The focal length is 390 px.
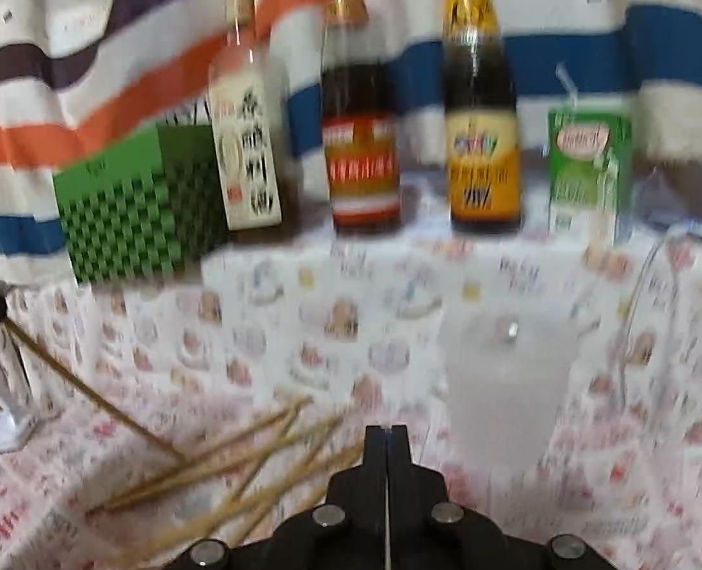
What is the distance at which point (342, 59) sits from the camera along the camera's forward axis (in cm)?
29.3

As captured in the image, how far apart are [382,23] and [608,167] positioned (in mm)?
230

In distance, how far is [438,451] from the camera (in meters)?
0.27

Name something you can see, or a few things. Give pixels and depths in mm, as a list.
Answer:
- patterned desk (674, 542): 137 mm
- translucent cup (504, 389): 208 mm

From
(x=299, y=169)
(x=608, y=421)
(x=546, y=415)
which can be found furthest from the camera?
(x=299, y=169)

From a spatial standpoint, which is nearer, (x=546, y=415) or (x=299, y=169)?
(x=546, y=415)

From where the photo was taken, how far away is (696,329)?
0.24 meters

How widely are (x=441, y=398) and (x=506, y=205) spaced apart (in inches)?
6.86

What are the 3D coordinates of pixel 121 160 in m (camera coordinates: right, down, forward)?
(-0.207, -0.118, 0.298)

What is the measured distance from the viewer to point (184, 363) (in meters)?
0.39

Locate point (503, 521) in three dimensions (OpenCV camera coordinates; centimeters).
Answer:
(9.4, 14.6, 19.8)

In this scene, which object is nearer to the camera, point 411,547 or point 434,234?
point 411,547

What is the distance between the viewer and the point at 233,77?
305mm

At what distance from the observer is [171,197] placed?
0.30m

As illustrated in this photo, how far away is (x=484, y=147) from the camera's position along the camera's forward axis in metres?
0.27

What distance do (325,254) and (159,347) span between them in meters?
0.22

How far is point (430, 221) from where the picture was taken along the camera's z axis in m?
0.36

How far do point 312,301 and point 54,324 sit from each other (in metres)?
0.41
